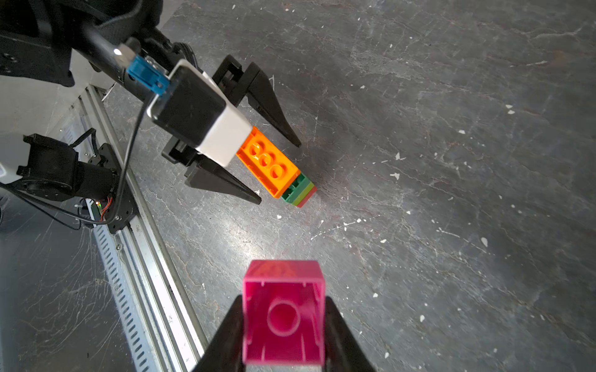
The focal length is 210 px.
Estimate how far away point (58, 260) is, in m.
0.454
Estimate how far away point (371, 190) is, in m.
0.279
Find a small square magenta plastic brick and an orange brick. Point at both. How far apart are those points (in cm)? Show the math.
Small square magenta plastic brick: at (282, 285), depth ≈ 8.5 cm
Orange brick: at (264, 159), depth ≈ 19.4 cm
Difference across the image ≈ 6.4 cm
Depth difference = 19.4 - 8.5 = 10.9 cm
Straight-line distance = sqrt(difference across the image^2 + depth difference^2) = sqrt(6.4^2 + 10.9^2) = 12.6 cm
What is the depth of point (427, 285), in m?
0.240
